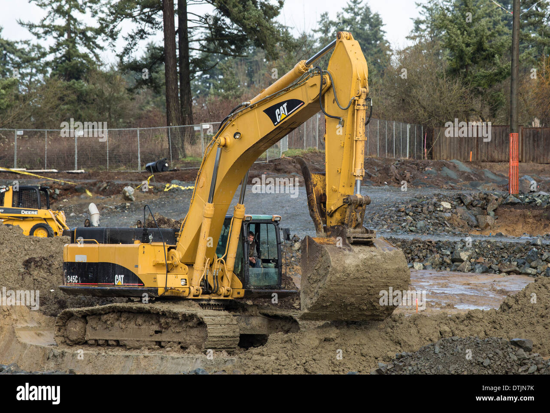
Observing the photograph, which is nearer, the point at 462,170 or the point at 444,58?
the point at 462,170

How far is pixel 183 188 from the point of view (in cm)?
2192

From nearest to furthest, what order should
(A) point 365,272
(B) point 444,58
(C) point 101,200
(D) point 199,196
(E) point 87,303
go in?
(A) point 365,272
(D) point 199,196
(E) point 87,303
(C) point 101,200
(B) point 444,58

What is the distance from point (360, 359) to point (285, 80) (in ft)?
11.5

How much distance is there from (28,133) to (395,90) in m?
22.1

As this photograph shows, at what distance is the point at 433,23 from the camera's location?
4040 cm

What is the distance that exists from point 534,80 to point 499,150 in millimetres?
7526

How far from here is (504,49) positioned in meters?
33.3

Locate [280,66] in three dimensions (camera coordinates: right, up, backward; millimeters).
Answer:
(363, 9778, -38594)

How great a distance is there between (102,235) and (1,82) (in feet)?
68.2

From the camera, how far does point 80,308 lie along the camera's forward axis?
8235 millimetres

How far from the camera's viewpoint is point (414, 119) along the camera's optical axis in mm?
34997

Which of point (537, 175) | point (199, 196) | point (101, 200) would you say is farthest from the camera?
point (537, 175)

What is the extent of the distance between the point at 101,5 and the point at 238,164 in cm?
2946

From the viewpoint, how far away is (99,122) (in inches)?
1299

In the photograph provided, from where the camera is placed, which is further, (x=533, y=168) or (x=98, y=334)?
(x=533, y=168)

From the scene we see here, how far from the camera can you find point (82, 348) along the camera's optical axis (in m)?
8.19

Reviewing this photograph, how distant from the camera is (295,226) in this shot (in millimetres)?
17531

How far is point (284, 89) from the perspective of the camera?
6543mm

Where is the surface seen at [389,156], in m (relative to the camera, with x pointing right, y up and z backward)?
(6.73, 2.93, -32.43)

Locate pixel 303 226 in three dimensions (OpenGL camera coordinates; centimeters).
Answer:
(91, -63, -1758)

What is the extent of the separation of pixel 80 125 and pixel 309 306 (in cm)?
2827

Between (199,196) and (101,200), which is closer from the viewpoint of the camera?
(199,196)
